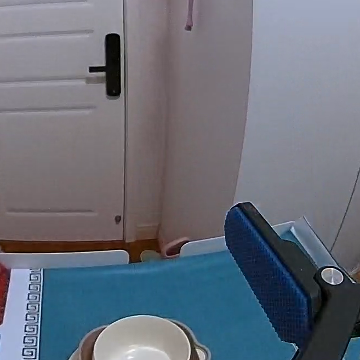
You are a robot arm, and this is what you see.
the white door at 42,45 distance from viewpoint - 51.8 inches
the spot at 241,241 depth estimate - 4.4 inches
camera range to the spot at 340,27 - 25.5 inches
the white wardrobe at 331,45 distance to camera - 26.3 inches
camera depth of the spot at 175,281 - 26.2 inches
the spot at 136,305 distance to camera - 23.4 inches
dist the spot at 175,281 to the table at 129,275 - 3.7 inches
